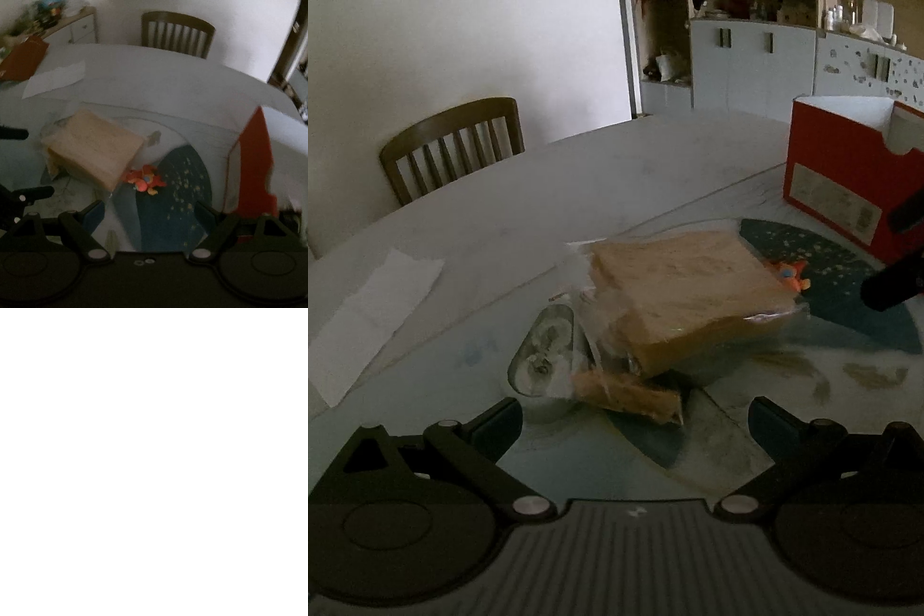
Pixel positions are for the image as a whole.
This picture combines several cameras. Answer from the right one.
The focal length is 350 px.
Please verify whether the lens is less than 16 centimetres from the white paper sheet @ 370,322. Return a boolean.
false

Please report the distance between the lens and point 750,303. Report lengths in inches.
roughly 6.7 inches

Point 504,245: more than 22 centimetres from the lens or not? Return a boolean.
true

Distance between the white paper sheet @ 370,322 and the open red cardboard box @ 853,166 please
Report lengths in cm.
roughly 43.5 centimetres

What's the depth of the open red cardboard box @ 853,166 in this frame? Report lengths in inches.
roughly 9.0 inches

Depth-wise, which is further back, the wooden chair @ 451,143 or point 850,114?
the wooden chair @ 451,143

